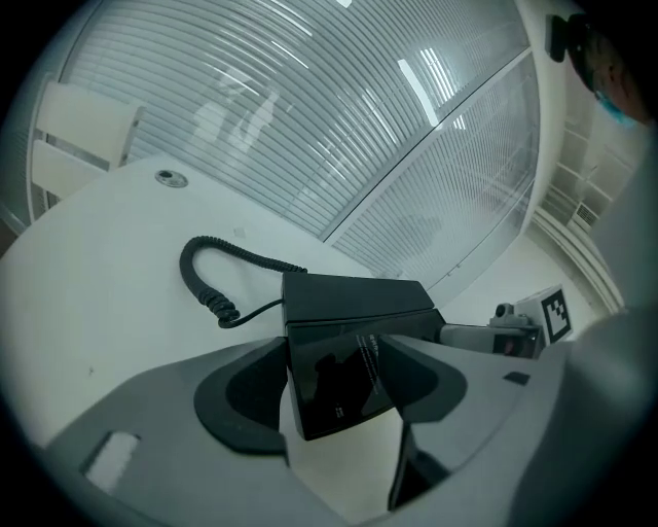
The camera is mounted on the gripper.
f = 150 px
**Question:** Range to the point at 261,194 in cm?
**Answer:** 38.6

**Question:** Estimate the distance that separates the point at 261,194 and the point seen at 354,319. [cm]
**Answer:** 41.3

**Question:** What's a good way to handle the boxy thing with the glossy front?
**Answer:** Hold it gently by its sides without scratching the glossy face, and make sure its cord doesn't snag as you lift it.

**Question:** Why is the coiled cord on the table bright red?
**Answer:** The coiled cord is actually black, not red.

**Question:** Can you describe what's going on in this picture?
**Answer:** A gripper's jaws reach toward a boxy object with a glossy front and a coiled cord, which sits on a white table. Behind the table is a glass partition with horizontal blinds, and a white chair stands off to the left. Part of a person's face shows at the upper right, and a black-and-white square marker is at the right.

